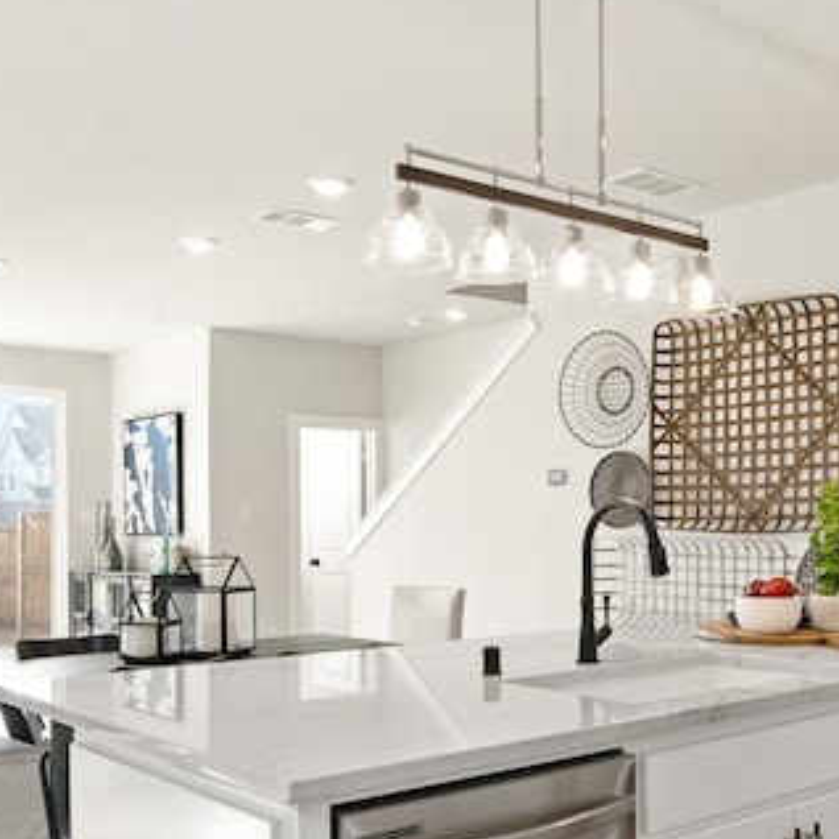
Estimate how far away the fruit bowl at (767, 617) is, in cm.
276.8
